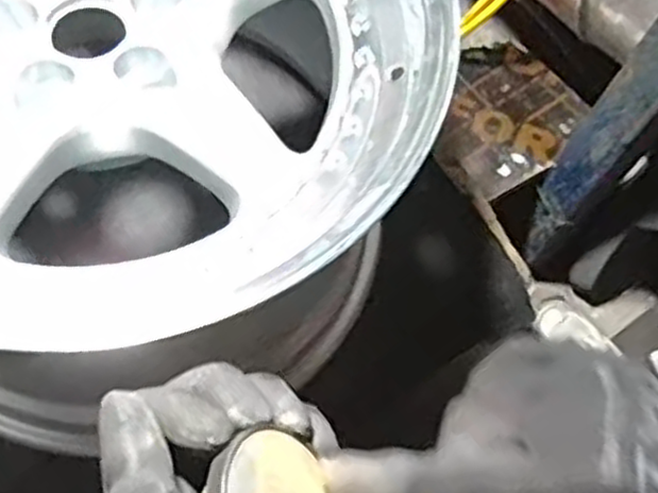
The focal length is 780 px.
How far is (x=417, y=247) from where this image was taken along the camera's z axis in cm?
73.9

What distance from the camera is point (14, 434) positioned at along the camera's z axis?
0.616m

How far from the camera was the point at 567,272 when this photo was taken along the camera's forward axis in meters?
0.943

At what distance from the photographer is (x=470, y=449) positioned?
0.888 feet

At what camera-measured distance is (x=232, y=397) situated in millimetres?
266

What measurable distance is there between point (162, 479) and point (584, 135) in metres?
0.619

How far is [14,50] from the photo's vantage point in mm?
507

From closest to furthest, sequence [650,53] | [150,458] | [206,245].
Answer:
[150,458], [206,245], [650,53]

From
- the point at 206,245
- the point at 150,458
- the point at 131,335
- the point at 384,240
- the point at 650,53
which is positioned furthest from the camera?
the point at 384,240

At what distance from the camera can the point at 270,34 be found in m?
0.780

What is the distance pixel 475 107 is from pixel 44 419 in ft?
1.734

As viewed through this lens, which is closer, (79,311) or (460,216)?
(79,311)

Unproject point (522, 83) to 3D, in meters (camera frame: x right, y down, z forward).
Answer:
(0.198, -0.171, 0.869)

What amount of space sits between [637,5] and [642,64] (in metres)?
0.105

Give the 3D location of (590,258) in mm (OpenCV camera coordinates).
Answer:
(279, 15, 906)

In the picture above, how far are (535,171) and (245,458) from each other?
2.076 ft

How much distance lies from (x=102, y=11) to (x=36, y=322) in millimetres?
243

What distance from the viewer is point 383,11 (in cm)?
57.9

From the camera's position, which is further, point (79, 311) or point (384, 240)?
point (384, 240)

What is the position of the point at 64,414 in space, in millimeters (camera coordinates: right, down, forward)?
(-216, 138, 606)

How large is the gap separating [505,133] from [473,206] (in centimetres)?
12.0

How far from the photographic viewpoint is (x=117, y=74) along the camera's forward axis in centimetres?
50.6

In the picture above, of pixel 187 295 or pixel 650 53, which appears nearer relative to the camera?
pixel 187 295
